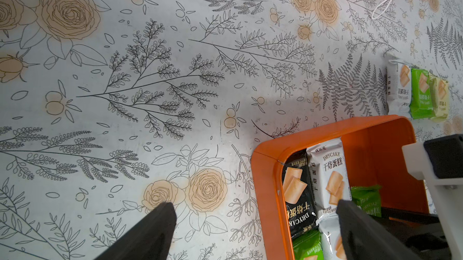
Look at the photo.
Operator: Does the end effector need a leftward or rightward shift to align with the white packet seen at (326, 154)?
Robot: Right.
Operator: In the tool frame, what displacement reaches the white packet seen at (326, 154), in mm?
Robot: Right by 78 mm, down by 36 mm, forward by 83 mm.
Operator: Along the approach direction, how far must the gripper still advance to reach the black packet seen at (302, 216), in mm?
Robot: 46 mm.
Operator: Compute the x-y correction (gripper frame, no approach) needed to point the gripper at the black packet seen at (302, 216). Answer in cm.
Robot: Right by 4.8 cm, down by 7.5 cm.
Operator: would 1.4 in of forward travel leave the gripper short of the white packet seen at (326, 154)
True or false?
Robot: True.
